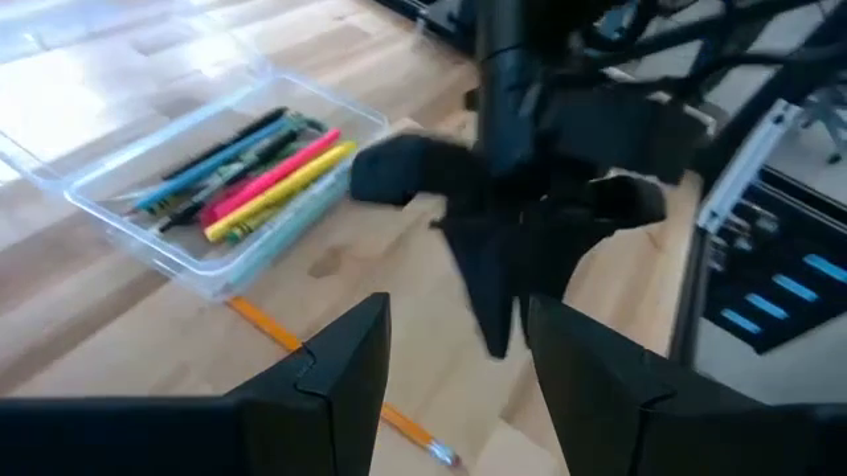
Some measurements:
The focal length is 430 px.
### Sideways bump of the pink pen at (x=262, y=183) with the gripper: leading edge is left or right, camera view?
Left

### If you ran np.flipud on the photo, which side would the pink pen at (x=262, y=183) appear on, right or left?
Left

